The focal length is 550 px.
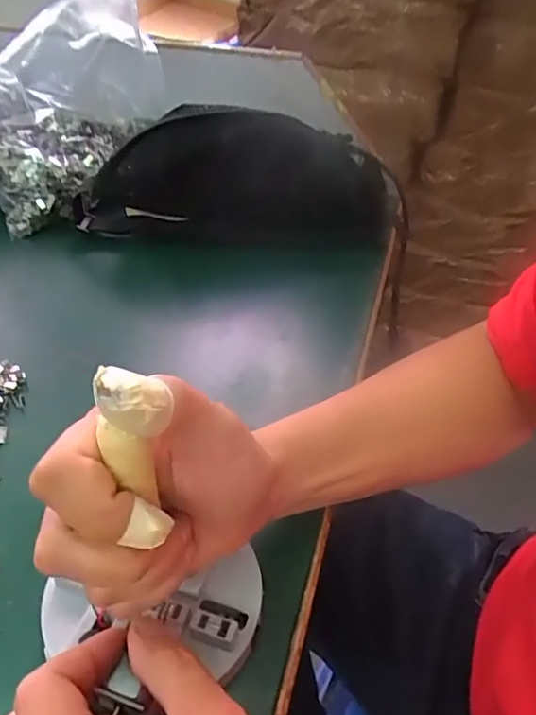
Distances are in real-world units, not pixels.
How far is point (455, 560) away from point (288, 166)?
1.270 feet

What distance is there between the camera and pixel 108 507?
18.6 centimetres

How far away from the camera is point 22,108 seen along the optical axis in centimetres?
57.5

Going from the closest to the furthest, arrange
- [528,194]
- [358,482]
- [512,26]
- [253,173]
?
1. [358,482]
2. [253,173]
3. [512,26]
4. [528,194]

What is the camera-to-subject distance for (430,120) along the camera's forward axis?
46.67 inches

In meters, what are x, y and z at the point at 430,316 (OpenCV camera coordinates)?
(0.425, -0.107, 1.448)

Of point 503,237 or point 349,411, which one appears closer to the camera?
point 349,411

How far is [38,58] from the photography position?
509 millimetres

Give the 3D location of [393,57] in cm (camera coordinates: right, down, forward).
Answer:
(25.5, -60.8, 112.4)

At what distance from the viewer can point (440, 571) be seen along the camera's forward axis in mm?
461

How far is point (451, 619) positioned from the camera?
0.436 m

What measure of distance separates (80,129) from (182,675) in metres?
0.588

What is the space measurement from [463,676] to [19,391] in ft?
1.252

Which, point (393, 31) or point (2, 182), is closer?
point (2, 182)

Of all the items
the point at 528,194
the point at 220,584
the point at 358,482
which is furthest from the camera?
the point at 528,194

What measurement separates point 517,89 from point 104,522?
1.234m

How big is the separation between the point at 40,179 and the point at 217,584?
1.416 feet

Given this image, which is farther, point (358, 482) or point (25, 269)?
point (25, 269)

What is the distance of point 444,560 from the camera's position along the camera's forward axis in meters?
0.471

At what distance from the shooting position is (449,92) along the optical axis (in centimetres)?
114.5

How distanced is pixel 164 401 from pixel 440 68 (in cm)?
116.7

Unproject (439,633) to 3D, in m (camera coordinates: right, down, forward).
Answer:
(0.132, 0.213, 0.429)

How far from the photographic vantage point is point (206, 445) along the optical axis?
0.210 metres
